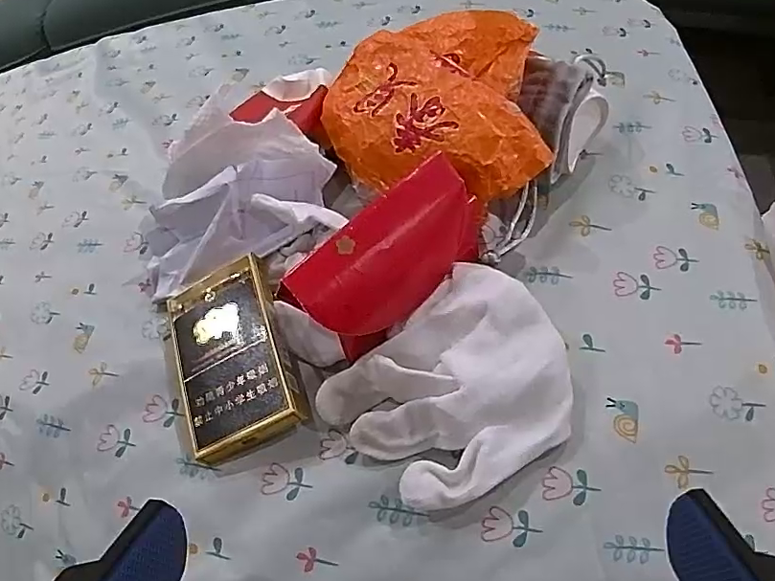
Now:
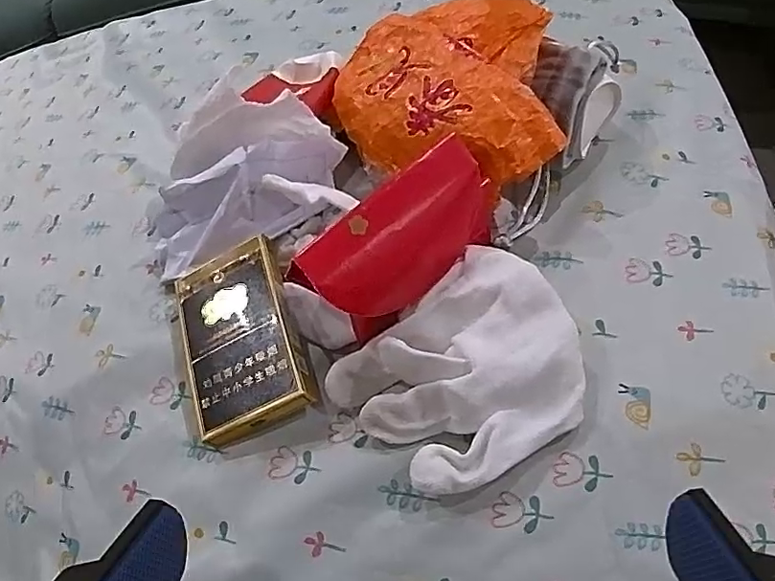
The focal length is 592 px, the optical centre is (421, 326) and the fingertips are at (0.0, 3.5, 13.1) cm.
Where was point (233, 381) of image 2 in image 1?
[225, 399]
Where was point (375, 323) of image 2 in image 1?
[363, 341]
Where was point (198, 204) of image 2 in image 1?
[189, 222]
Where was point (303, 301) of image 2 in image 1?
[292, 320]
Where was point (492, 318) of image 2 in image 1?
[480, 335]
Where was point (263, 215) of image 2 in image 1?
[253, 234]
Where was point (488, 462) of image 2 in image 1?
[476, 478]
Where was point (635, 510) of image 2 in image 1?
[624, 523]
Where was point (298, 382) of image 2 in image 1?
[289, 400]
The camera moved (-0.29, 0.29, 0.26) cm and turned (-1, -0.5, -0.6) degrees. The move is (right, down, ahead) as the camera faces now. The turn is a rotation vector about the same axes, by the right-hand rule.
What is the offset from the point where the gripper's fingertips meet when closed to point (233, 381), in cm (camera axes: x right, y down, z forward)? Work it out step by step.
Same point in image 1: (225, 399)
Lens distortion: small
Without the rotation = (225, 399) rotated by (1, 0.5, 0.6) degrees = (230, 386)
Disparity in y = 386 - 381 = 5 px, too small to triangulate
Depth by eye ~ 25.3 cm
Right of the camera ~ -8.4 cm
Down from the camera ~ 2.5 cm
Offset = (right, down, depth) - fingertips = (-8.4, 2.5, 25.3) - (0.0, 3.5, 13.1) = (-8.4, -1.0, 12.2) cm
Between the fingers? no
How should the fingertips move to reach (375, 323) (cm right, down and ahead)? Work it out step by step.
Same point in image 1: (363, 341)
Lens distortion: small
Without the rotation = (363, 341) rotated by (1, 0.5, 0.6) degrees = (368, 330)
Disparity in x = 368 - 375 = -7 px, too small to triangulate
Depth by eye ~ 24.5 cm
Right of the camera = (x - centre x) * depth / focal length = (375 - 421) * 24.5 / 592 = -1.9 cm
Down from the camera = (y - centre y) * depth / focal length = (323 - 326) * 24.5 / 592 = -0.1 cm
Offset = (right, down, depth) - fingertips = (-1.9, -0.1, 24.5) - (0.0, 3.5, 13.1) = (-1.9, -3.6, 11.4) cm
Between the fingers? no
